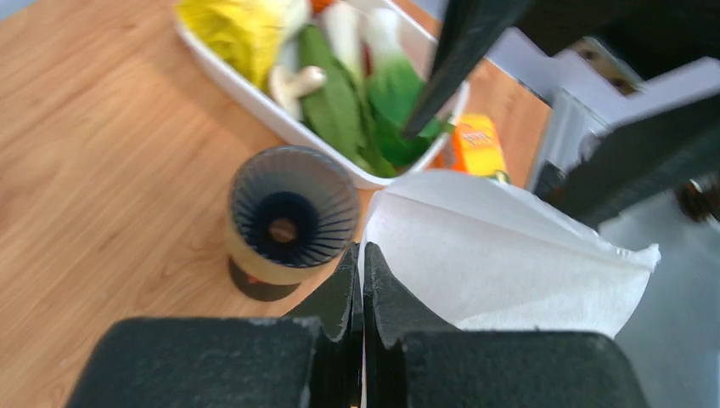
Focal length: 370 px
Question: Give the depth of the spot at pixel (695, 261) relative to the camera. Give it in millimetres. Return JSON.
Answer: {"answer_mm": 732}

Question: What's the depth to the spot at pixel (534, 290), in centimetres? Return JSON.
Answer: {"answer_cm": 14.6}

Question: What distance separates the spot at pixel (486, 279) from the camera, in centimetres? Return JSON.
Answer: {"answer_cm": 14.9}

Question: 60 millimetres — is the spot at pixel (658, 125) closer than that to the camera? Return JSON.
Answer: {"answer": false}

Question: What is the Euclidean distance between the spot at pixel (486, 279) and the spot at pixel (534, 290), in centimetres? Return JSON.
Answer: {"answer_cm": 1.9}

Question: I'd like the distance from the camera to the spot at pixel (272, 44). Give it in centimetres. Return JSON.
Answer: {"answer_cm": 45.0}

